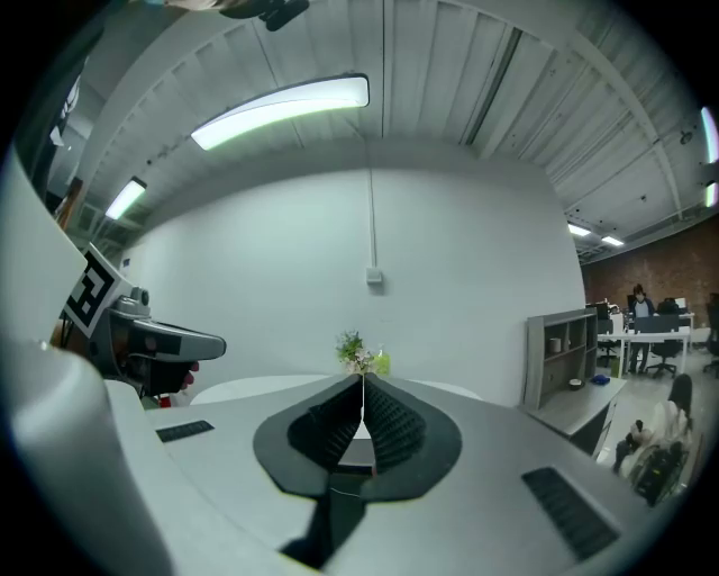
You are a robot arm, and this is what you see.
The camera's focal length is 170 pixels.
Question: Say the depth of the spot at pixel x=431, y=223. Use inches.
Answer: Approx. 41.5in

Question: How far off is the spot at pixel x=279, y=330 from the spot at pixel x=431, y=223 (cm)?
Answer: Approx. 123.1cm

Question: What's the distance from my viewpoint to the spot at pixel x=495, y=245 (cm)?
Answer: Approx. 100.5cm

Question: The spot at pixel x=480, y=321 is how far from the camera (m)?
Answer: Approx. 0.949m

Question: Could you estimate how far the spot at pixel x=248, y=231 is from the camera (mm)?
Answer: Approx. 1144mm

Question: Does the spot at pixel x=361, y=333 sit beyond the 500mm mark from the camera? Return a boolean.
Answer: True

